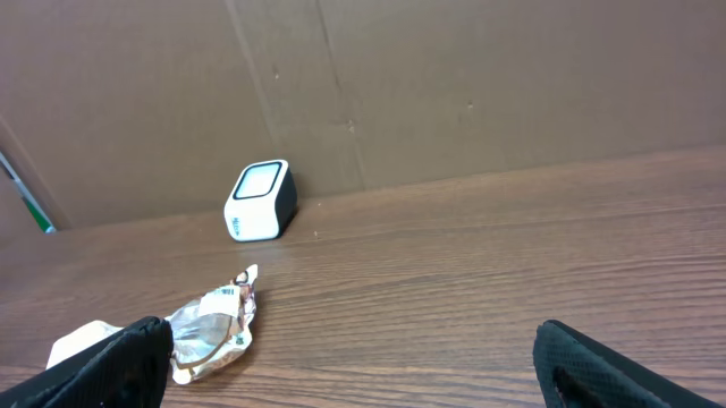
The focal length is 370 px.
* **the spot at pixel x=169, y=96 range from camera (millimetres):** 667
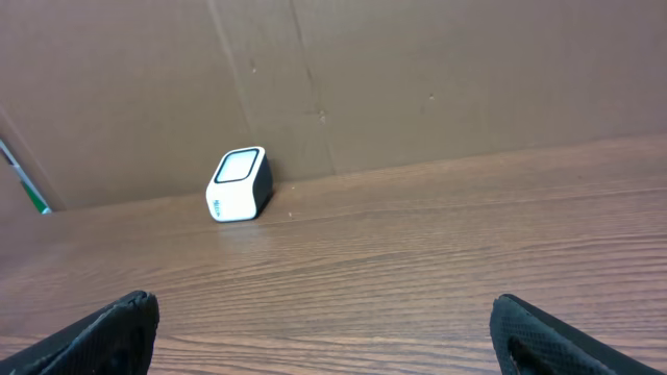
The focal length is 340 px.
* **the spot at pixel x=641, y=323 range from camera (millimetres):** 261
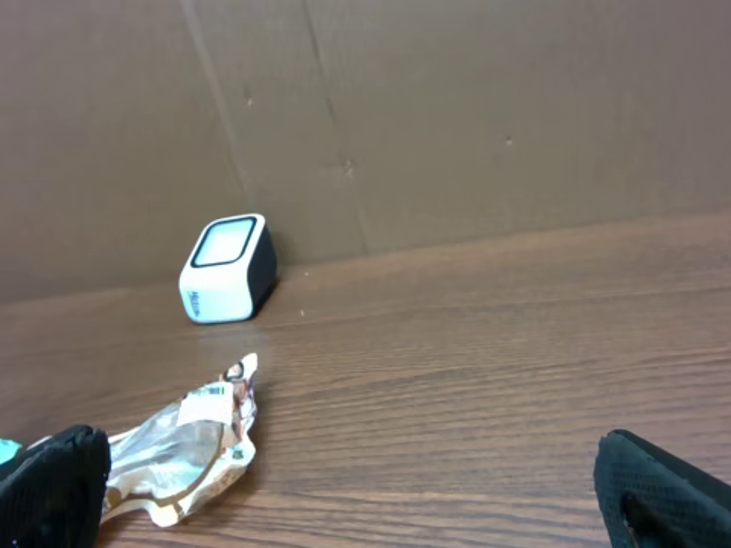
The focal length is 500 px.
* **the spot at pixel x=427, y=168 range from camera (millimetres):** 598
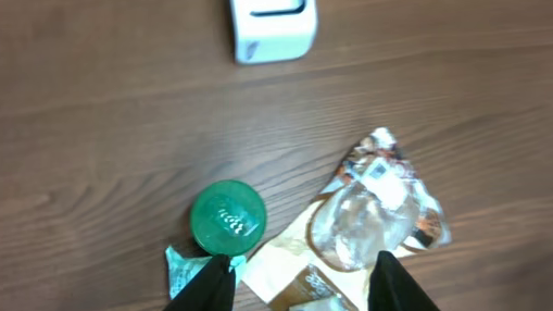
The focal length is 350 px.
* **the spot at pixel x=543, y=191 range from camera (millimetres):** 464
